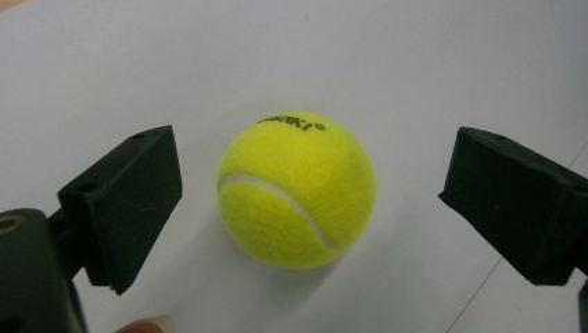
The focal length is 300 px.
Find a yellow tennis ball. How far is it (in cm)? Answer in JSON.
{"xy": [298, 189], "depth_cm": 9.9}
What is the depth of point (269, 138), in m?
0.106
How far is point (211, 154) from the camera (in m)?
0.162
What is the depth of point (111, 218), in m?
0.064
